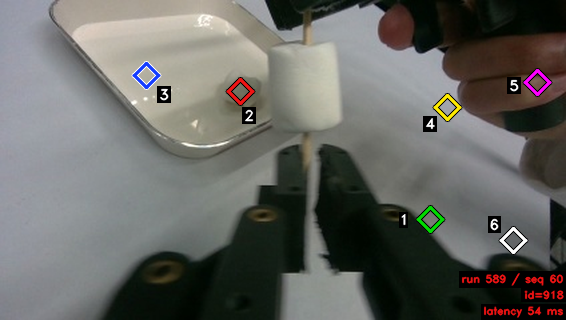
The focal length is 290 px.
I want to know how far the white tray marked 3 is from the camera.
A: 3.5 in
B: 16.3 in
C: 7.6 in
C
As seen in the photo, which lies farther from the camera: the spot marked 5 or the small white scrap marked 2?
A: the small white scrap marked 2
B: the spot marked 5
A
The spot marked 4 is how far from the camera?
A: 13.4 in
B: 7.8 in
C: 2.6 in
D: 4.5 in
A
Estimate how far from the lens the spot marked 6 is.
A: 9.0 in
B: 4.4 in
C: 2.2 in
A
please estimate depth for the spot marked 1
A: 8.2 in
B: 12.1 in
A
